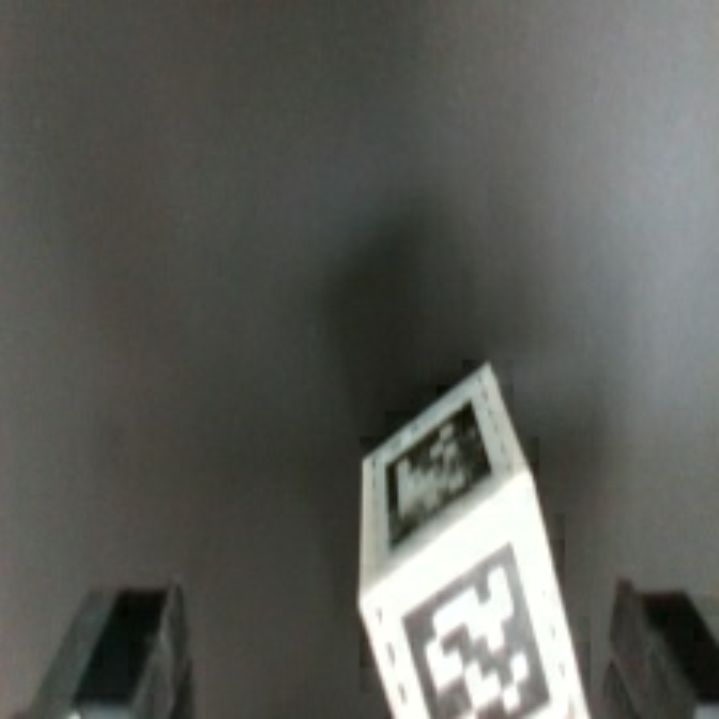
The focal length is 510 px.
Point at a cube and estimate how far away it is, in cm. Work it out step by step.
Location: (463, 611)
Edges: (360, 582), (544, 539)
Apparent size = sqrt((544 - 360)^2 + (582 - 539)^2) = 189 px
True size: about 3.0 cm
Distance from the camera = focal length * true size / apparent size = 510 * 3.0 / 189 = 8.1 cm
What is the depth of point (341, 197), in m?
0.103
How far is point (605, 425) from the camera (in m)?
0.111
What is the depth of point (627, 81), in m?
0.099
